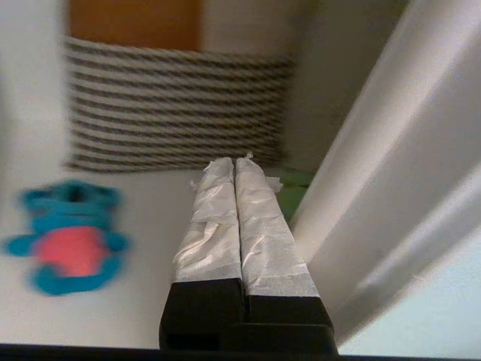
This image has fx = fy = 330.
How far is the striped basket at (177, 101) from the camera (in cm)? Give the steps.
True size ≈ 21.0 cm
Opposite edges: (171, 169), (182, 50)
Size in the image = sqrt((182 - 171)^2 + (169 - 50)^2) = 120 px
Depth = focal length * true size / size in the image = 330 * 21.0 / 120 = 57.8 cm
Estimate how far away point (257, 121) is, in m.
0.627
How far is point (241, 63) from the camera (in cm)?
56.5
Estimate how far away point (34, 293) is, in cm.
42.2
